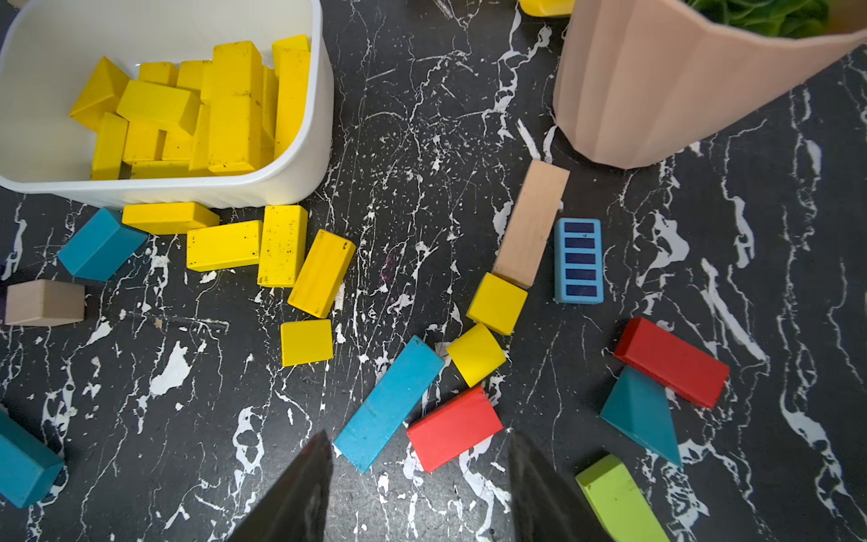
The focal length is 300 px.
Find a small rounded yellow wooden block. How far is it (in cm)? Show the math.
Location: (477, 354)
Edges: (457, 368), (496, 339)
Size in pixels = √((496 - 457)² + (368 - 339)²) = 49 px
Actual size ≈ 3.1 cm
Distance from the camera = focal length · actual size / size in pixels = 300 · 3.1 / 49 = 19.0 cm
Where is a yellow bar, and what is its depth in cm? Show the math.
Location: (284, 230)
Edges: (278, 287), (287, 205)
Size in pixels = √((287 - 278)² + (287 - 205)²) = 82 px
Actual size ≈ 6.1 cm
Distance from the camera = focal length · actual size / size in pixels = 300 · 6.1 / 82 = 22.3 cm
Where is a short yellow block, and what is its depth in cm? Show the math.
Location: (326, 264)
Edges: (303, 265), (341, 282)
Size in pixels = √((341 - 303)² + (282 - 265)²) = 42 px
Actual size ≈ 3.2 cm
Distance from the camera = focal length · actual size / size in pixels = 300 · 3.2 / 42 = 22.9 cm
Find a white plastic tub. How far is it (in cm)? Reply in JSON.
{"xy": [61, 35], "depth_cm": 24.0}
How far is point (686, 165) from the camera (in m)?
0.24
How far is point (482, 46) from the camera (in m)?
0.27
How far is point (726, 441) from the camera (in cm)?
20.6
